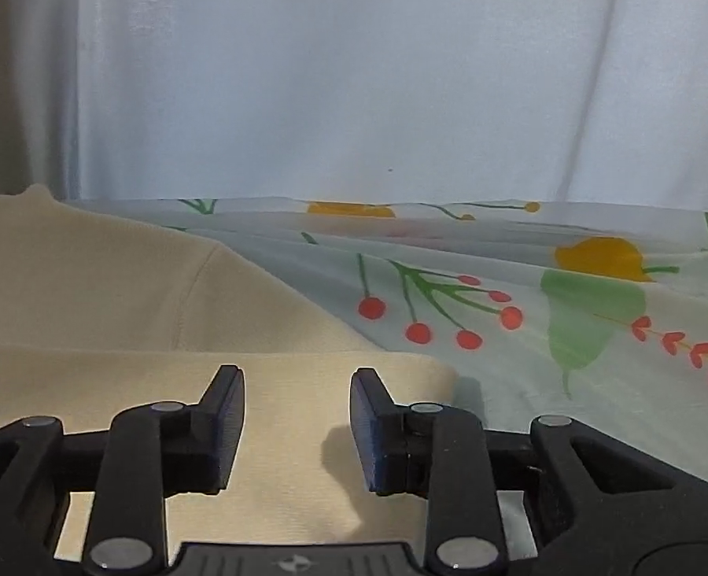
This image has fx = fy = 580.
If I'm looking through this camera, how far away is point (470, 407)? about 22.5 cm
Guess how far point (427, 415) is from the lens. about 9.9 cm
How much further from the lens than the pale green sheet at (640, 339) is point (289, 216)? about 10.8 cm
